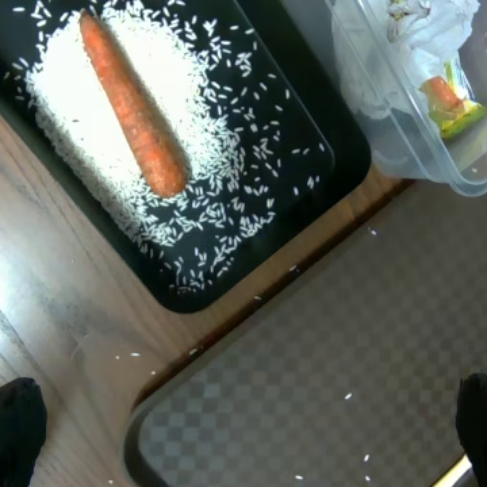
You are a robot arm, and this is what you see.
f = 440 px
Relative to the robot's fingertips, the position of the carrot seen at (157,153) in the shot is higher.
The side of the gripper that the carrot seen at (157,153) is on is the left.
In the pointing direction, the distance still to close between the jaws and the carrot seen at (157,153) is 216 mm.
